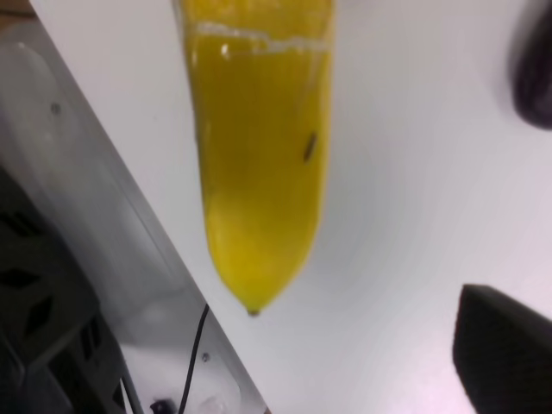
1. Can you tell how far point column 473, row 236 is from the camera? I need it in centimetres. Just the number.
31.1
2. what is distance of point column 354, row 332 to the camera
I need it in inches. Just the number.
13.5
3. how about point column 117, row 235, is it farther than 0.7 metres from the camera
no
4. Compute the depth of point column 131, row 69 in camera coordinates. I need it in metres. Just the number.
0.321
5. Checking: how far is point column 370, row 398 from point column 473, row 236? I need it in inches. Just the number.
5.1
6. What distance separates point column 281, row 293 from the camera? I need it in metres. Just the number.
0.346
